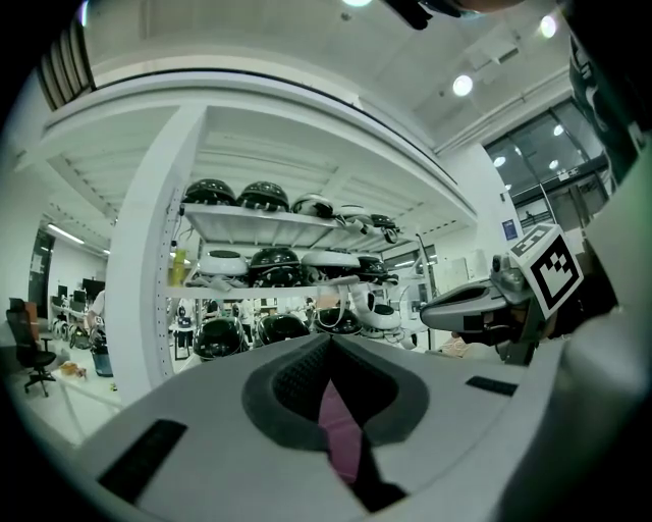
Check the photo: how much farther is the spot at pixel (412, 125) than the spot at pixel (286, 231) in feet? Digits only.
6.0
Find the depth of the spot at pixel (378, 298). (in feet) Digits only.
19.3
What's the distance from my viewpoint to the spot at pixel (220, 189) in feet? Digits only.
2.3
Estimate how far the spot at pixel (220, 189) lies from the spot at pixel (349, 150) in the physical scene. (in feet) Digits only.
3.8
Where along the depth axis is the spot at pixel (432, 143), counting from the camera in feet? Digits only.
10.9
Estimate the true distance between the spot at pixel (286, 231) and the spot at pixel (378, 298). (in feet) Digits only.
18.4
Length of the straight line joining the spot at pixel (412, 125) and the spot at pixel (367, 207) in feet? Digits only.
9.2
